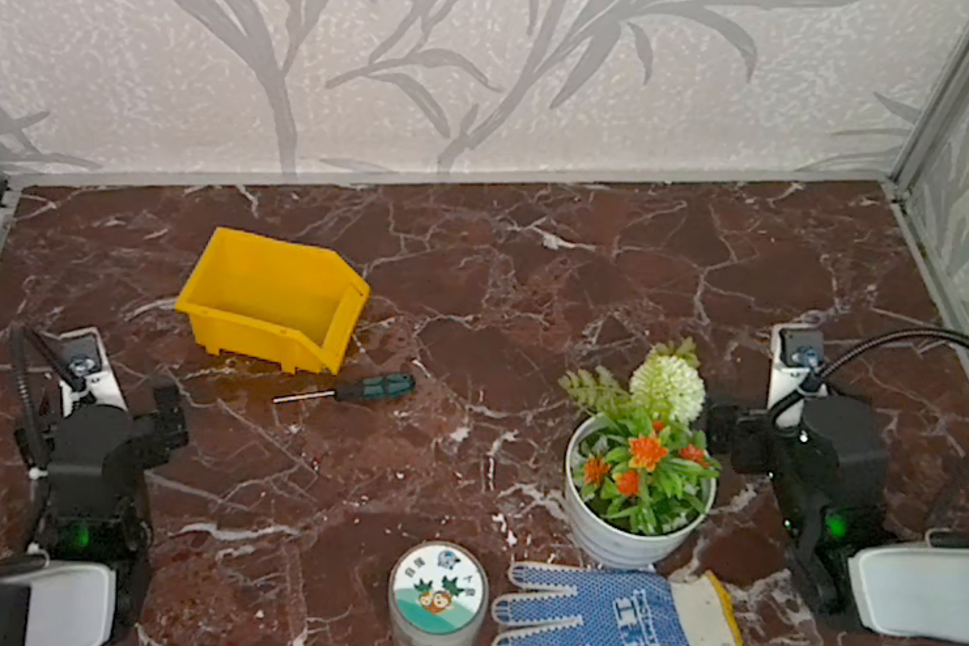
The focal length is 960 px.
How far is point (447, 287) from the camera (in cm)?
113.5
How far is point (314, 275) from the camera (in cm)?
107.7
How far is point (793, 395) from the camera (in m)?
0.804
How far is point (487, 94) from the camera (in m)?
1.187
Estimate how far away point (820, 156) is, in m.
1.268
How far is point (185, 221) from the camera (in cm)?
120.9
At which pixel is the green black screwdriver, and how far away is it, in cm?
(378, 387), 101.9 cm
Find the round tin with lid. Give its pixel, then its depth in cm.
(438, 589), 81.1 cm
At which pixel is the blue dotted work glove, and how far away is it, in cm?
(594, 629), 87.4 cm
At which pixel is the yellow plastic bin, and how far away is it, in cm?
(246, 296), 109.2 cm
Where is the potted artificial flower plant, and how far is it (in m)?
(642, 481), 0.775 m
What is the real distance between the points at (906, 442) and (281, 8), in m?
0.818
